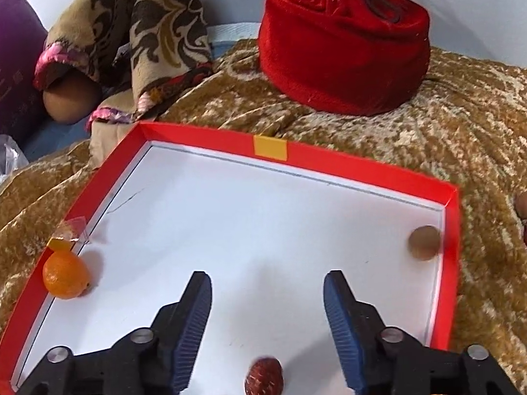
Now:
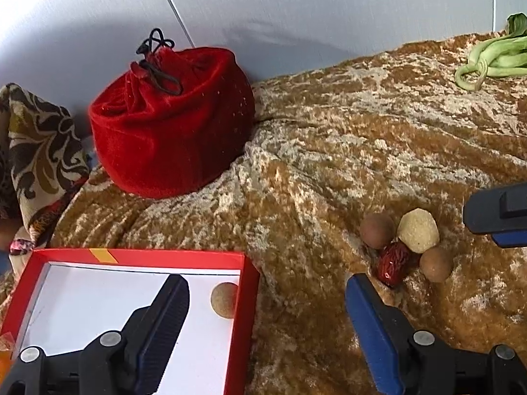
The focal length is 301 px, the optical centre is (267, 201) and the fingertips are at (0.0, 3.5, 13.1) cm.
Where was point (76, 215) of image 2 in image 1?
[208, 97]
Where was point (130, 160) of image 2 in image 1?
[324, 59]
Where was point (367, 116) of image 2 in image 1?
[520, 115]
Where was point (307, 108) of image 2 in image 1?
[473, 86]
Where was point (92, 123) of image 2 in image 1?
[271, 9]
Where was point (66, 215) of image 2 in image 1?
[194, 93]
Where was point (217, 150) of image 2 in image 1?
[406, 87]
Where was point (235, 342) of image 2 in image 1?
[444, 282]
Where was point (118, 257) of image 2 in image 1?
[291, 154]
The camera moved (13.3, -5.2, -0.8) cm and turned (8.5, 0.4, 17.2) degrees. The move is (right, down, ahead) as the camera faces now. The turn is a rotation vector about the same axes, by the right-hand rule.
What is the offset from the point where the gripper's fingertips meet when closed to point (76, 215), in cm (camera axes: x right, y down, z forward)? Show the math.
Match in image 1: (208, 97)
Lens distortion: too large to triangulate
Estimated depth ≈ 28.3 cm
Right of the camera ≈ -21.0 cm
Down from the camera ≈ 1.6 cm
From the fingertips = (right, down, depth) − fingertips = (-21.0, 1.6, 28.3) − (0.0, 3.5, 13.1) = (-21.0, -1.9, 15.2) cm
Between the fingers? no
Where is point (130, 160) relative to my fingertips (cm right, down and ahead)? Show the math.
Match in image 1: (324, 59)
Lens distortion: too large to triangulate
Estimated depth ≈ 23.9 cm
Right of the camera ≈ -11.8 cm
Down from the camera ≈ -3.5 cm
From the fingertips = (right, down, depth) − fingertips = (-11.8, -3.5, 23.9) − (0.0, 3.5, 13.1) = (-11.8, -7.0, 10.8) cm
Between the fingers? no
